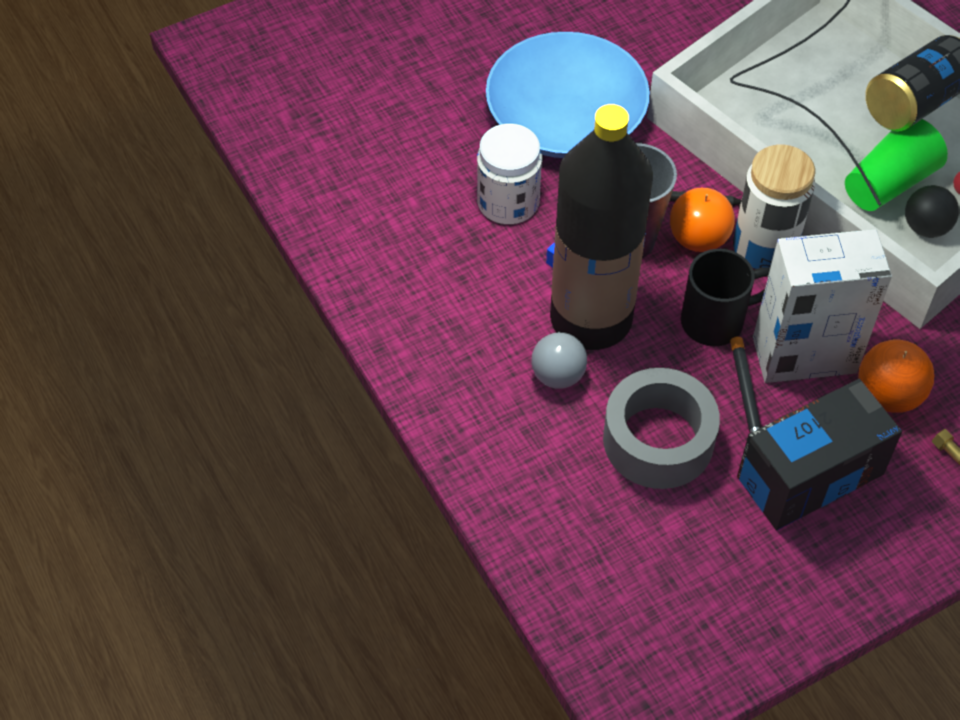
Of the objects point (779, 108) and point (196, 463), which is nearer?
point (779, 108)

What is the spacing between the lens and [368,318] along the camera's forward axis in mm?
1700

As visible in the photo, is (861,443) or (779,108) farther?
(779,108)

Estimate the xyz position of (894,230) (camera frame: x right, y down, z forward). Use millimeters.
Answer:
(454, -142, 1762)

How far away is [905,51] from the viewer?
1891 mm

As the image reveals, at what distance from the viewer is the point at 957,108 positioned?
1860mm

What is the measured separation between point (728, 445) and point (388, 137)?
539 millimetres

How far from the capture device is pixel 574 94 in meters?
1.87

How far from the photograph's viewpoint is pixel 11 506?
8.461ft

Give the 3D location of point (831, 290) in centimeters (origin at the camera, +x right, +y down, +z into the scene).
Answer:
(33.4, -6.6, 152.8)

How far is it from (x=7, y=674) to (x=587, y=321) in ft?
4.09

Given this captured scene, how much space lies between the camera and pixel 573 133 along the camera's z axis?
1837 mm

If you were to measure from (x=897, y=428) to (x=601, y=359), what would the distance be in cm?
31.3

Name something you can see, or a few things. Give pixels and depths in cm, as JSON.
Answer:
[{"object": "cup", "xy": [897, 164], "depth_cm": 173.5}, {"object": "jar", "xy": [509, 174], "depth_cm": 169.6}]

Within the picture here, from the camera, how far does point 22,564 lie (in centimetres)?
252.2

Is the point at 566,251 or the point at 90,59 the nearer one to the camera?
the point at 566,251

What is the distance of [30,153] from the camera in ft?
9.79

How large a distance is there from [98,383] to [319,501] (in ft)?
1.46
